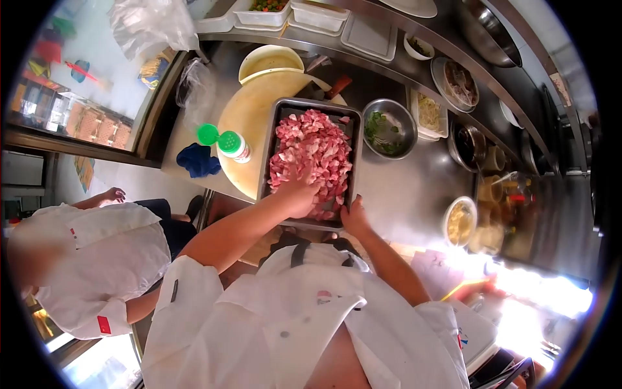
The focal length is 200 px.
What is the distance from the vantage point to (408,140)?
2.187 ft

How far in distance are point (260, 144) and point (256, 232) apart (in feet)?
1.09

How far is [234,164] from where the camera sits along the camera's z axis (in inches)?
24.58

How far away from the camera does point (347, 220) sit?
56.2 cm

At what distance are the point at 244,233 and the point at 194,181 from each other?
18.03 inches

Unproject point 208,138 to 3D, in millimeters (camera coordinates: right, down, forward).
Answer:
(-240, -117, 448)

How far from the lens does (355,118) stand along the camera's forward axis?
2.009 ft

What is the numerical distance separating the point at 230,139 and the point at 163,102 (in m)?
0.46

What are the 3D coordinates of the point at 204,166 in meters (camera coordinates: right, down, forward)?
(-0.373, -0.073, 0.678)

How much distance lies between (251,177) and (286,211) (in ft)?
0.83

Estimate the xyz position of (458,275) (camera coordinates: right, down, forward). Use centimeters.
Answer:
(192.5, 112.8, 173.5)

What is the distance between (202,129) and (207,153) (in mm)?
278

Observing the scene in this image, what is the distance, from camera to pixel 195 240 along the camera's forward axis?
34.9 centimetres

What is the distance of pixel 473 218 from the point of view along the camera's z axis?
0.66 m

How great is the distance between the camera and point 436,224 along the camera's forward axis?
74.8 centimetres

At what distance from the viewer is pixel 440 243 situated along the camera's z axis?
77.6 cm

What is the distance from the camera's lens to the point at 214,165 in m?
0.68

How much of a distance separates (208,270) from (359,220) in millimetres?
410
